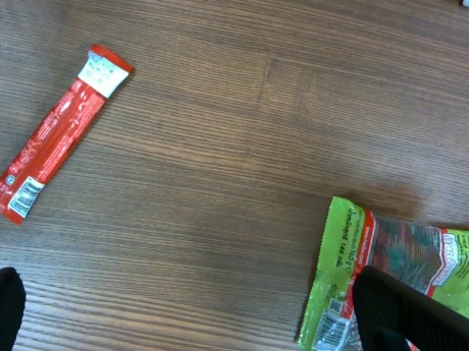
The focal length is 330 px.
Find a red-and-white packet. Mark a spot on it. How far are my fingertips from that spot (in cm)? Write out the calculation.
Where the fingertips would meet: at (187, 285), depth ≈ 9.5 cm
Red-and-white packet: at (9, 197), depth ≈ 25.3 cm
Ahead = object depth − fingertip depth = 25.3 − 9.5 = 15.8 cm
Right of the fingertips ≈ -13.8 cm
Down from the fingertips ≈ -1.1 cm
Distance = √(ahead² + right² + down²) = √(15.8² + (-13.8)² + (-1.1)²) = 21.0 cm
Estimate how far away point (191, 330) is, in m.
0.289
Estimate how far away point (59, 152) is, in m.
0.250
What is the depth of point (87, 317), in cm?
27.7
